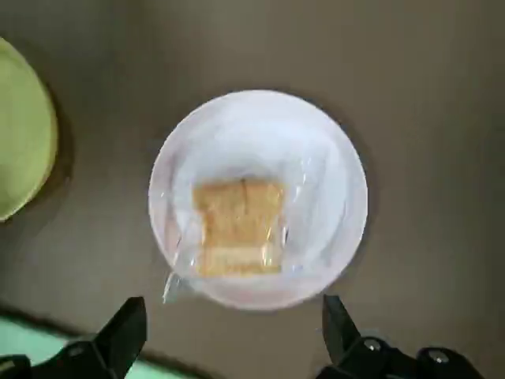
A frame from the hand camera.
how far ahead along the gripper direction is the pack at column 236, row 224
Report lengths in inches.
4.7in
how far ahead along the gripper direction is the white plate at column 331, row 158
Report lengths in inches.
4.6in
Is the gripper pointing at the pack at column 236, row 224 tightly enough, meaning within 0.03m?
yes
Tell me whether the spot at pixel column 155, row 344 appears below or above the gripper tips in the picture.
below
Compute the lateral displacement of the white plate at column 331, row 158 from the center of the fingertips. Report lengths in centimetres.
right 7.6cm
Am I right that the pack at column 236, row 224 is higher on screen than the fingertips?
yes
